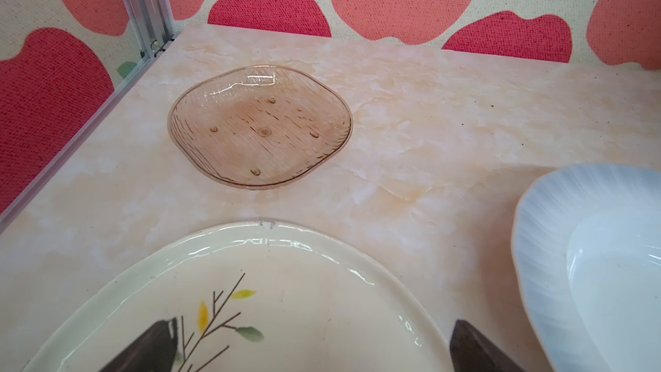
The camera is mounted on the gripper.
Would the amber plate near (258, 129) be to the left of the fingers in this picture?
A. No
B. Yes
B
Left or right: which way does the plain white plate near (615, 265) travel to reach the amber plate near (258, 129) in this shot?
A. left
B. right
A
With respect to the amber plate near (258, 129), does the plain white plate near (615, 265) appear down or up in the frame?
A. up
B. down
B
